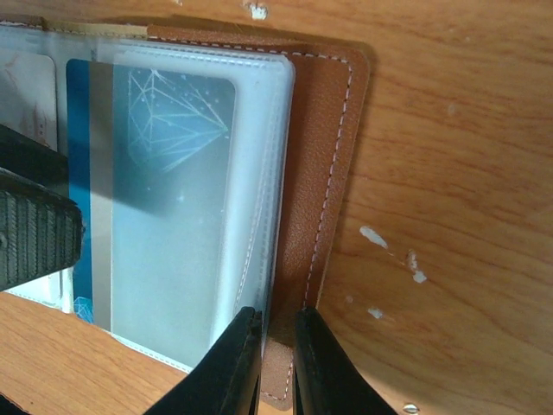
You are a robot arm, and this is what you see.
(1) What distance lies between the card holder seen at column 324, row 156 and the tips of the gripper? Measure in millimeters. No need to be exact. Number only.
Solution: 48
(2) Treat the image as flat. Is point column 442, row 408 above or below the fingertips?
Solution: below
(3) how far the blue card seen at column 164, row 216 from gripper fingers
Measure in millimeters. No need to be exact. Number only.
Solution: 44
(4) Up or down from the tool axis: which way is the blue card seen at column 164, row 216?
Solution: up
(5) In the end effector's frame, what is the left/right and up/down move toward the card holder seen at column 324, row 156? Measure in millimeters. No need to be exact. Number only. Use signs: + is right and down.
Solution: (10, -46)
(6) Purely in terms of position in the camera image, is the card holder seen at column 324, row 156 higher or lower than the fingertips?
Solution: higher
